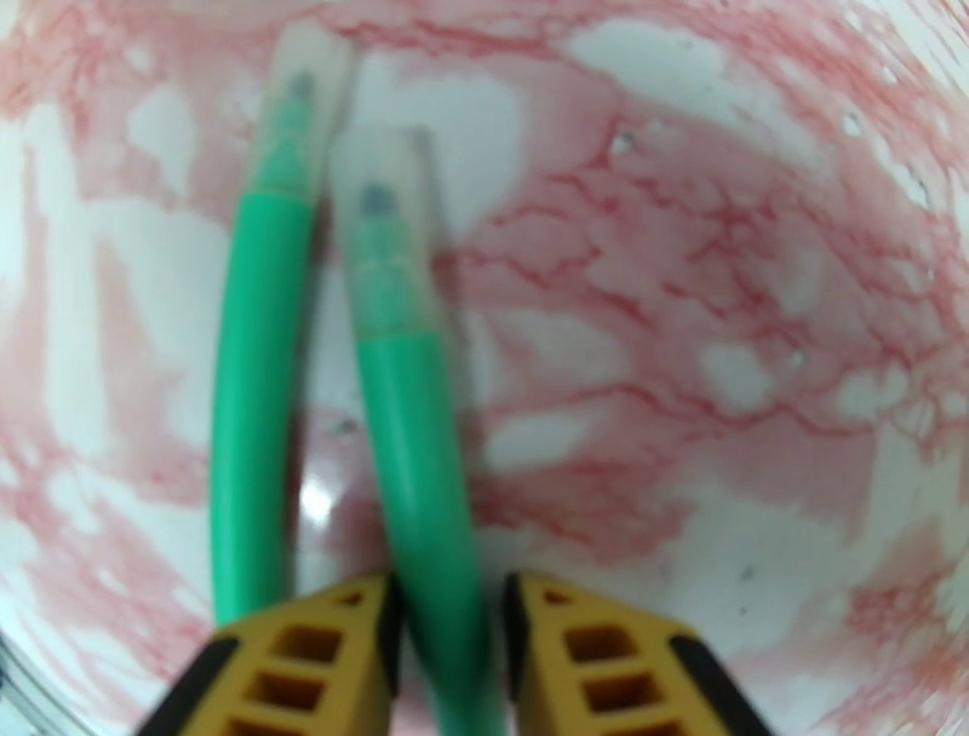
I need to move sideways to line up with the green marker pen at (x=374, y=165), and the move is 1.8 cm left.
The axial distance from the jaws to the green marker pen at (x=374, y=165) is 4.0 cm.
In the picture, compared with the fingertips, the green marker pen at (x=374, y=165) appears higher.
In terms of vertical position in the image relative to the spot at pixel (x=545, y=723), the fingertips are further up.
